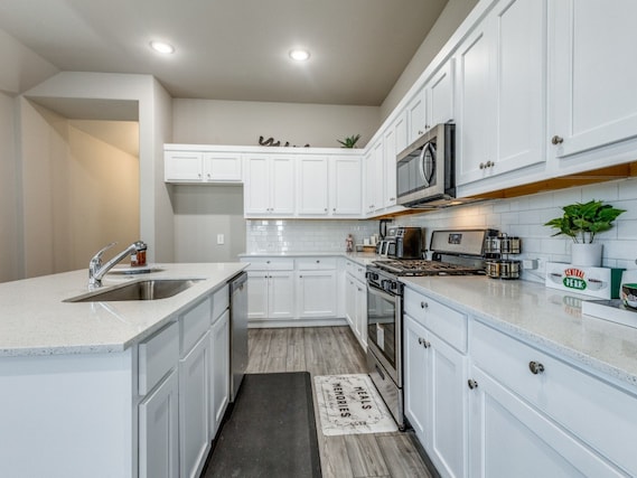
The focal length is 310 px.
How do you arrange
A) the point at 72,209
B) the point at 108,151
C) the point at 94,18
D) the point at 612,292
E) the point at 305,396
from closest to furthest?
the point at 612,292 < the point at 305,396 < the point at 94,18 < the point at 72,209 < the point at 108,151

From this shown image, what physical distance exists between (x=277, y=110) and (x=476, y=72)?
3186mm

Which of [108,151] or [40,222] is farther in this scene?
[108,151]

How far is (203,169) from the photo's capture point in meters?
3.84

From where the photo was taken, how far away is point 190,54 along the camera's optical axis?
3.11m

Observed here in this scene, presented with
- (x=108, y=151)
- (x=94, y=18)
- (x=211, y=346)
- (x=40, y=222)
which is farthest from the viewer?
(x=108, y=151)

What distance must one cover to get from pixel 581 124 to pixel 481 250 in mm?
1066

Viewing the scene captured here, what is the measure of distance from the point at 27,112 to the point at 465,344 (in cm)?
459

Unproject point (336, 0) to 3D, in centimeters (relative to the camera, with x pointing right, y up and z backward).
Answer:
(14, 184, -235)

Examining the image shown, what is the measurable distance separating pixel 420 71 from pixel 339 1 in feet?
3.27

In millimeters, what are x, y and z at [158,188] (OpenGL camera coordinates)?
(-1911, 600, -3677)

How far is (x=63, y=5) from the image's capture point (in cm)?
245

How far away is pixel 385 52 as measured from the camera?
9.91 feet

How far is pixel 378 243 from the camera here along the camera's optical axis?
3.58 metres

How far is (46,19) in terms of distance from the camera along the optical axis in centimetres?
259

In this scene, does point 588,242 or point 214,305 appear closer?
point 588,242

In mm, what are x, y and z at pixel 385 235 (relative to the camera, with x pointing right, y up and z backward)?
(867, 41, -3924)

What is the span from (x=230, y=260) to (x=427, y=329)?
3.33 m

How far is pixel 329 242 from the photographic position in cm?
428

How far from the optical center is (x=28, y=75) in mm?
3146

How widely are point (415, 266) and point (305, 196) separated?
2.12 meters

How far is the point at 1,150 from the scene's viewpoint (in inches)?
121

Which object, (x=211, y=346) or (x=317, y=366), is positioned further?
(x=317, y=366)
